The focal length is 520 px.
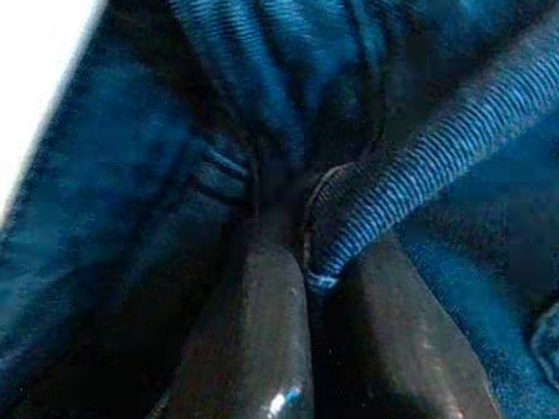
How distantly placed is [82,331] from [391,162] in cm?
6.6

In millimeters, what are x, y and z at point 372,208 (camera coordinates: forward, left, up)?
(66, -12, 0)

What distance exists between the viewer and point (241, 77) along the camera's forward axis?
87 millimetres

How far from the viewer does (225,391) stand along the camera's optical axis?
0.054 m

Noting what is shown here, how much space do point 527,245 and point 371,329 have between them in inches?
2.07

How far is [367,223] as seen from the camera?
6.6 centimetres

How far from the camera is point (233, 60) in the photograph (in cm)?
8.6

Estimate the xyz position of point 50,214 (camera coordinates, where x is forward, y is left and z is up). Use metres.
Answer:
(0.095, 0.042, -0.001)

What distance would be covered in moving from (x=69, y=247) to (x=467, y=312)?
2.94 inches

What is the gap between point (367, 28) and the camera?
0.286ft

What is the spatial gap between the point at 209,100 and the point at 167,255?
0.030 metres

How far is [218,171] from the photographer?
0.309 ft

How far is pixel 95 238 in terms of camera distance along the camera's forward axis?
9.9cm

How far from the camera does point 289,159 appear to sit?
0.093 metres

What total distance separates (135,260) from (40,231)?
0.059 ft

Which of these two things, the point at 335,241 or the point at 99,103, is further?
the point at 99,103

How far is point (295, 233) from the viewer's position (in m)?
0.075

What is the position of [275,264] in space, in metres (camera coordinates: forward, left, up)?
(0.064, 0.001, -0.007)

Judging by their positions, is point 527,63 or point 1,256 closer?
point 527,63

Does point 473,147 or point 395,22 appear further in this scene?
point 395,22
